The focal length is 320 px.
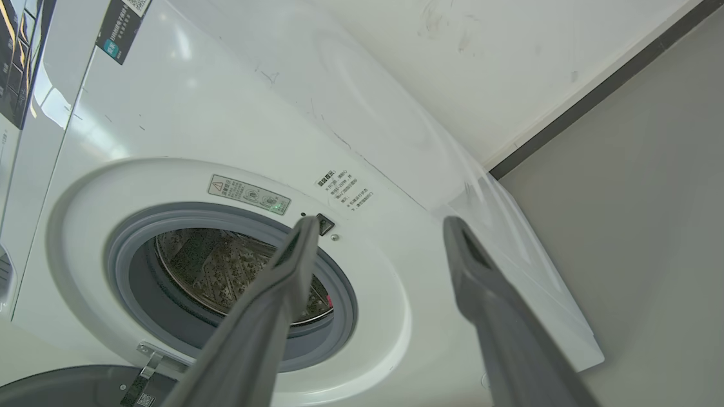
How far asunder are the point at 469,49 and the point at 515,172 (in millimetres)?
373

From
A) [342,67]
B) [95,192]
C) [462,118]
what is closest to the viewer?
[95,192]

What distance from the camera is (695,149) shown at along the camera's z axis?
524 mm

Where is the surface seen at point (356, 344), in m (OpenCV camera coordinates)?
(-0.008, 0.216, 0.479)

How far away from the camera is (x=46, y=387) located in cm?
43.2

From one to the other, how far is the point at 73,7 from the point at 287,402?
61.1 cm

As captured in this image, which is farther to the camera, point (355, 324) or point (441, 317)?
point (355, 324)

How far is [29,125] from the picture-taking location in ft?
0.961

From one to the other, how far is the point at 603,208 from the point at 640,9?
1.559 feet

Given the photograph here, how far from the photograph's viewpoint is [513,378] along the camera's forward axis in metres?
0.061

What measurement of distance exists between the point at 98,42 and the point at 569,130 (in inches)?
37.92

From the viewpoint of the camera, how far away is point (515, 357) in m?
0.063

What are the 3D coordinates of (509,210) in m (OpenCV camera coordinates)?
(0.313, 0.015, 0.656)

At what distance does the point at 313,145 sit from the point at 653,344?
0.549 meters

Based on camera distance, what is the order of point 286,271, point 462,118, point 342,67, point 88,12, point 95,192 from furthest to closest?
point 462,118 > point 342,67 > point 95,192 > point 88,12 > point 286,271

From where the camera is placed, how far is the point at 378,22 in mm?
737

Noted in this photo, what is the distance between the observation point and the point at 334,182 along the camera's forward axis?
0.298 meters

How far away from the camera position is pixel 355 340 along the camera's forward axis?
0.472 m

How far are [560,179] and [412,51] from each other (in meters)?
0.481

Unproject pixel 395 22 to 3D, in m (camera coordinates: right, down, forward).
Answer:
(0.078, -0.423, 0.734)

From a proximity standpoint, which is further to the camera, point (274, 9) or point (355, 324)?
point (355, 324)

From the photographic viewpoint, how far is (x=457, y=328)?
0.408 m
